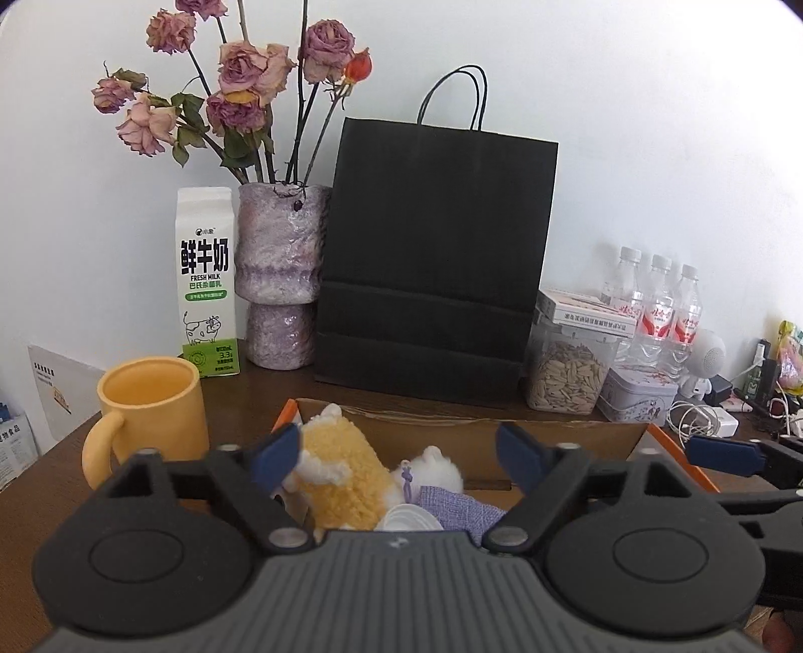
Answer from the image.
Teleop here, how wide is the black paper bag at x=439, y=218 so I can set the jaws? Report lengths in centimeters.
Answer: 25.2 centimeters
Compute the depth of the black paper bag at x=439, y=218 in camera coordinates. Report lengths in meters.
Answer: 0.408 meters
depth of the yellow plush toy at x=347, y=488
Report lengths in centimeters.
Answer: 20.1 centimeters
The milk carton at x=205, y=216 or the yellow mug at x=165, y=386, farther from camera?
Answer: The milk carton
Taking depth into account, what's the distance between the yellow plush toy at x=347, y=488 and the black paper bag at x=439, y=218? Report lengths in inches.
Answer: 12.2 inches
